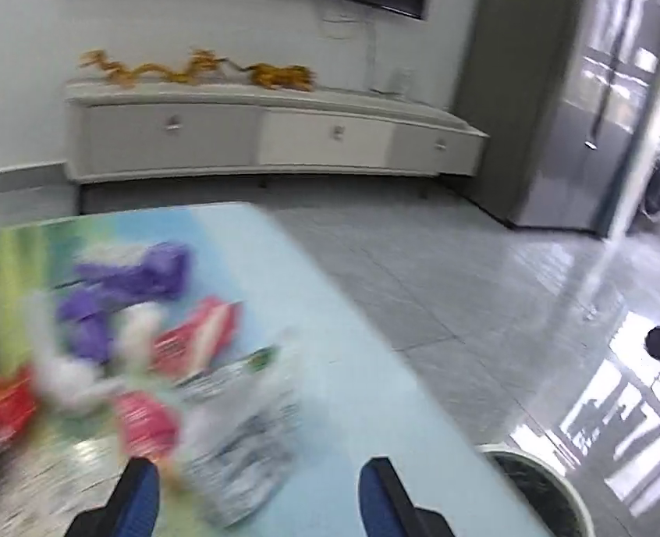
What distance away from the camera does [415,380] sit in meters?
0.374

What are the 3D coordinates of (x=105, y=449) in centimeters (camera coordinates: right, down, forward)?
(-13.3, 10.7, 24.9)

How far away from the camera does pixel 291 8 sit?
1.724 metres

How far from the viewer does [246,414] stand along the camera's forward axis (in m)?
0.265

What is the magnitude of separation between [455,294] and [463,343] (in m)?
0.261

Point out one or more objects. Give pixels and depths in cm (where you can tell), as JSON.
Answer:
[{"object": "red packet", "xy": [5, 405], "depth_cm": 22.5}, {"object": "pink packet", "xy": [146, 421], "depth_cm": 24.1}, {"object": "low TV cabinet", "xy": [267, 128], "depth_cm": 166.0}, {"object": "red-and-white packet", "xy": [201, 331], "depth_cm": 32.4}, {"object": "silver-clear bag", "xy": [243, 449]}]

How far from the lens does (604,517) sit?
857mm

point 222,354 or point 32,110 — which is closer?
point 222,354

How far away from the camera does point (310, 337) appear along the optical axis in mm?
390

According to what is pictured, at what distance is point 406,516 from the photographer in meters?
0.086

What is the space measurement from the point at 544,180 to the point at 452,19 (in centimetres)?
90.5

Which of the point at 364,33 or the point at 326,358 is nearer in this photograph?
the point at 326,358

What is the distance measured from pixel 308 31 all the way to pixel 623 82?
1672 millimetres

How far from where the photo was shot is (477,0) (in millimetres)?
2141

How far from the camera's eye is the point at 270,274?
0.457 meters

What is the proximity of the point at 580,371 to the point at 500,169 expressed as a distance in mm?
1186

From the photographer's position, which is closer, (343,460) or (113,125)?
(343,460)

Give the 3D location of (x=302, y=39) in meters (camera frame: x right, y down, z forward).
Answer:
(-0.083, -0.952, 1.824)
